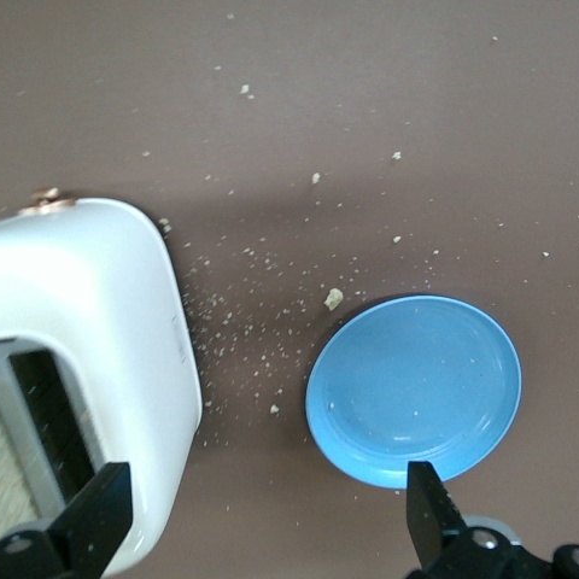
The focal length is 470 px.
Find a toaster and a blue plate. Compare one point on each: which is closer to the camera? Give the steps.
Toaster: pixel (57, 298), depth ≈ 23.5 cm
Blue plate: pixel (415, 380), depth ≈ 43.8 cm
Comparison: 23.5 < 43.8
Answer: toaster
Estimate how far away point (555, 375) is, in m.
0.46
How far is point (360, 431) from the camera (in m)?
0.45
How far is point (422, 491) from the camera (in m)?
0.13
